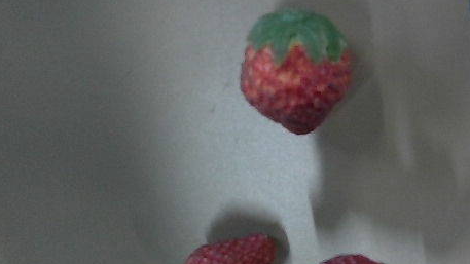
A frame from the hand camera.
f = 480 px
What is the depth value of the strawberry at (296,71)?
Its depth is about 4.8 in.

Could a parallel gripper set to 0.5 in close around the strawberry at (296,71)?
no

